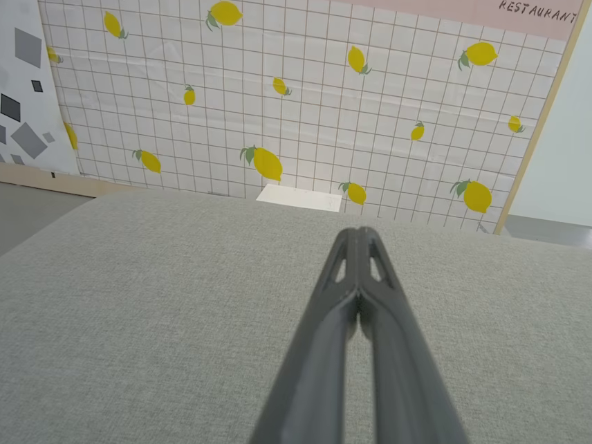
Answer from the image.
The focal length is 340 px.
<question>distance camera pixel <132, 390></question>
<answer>22.3cm</answer>
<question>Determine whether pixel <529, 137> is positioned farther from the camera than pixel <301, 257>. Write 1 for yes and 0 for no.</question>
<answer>1</answer>
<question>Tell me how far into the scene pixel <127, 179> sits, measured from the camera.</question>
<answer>103.1cm</answer>
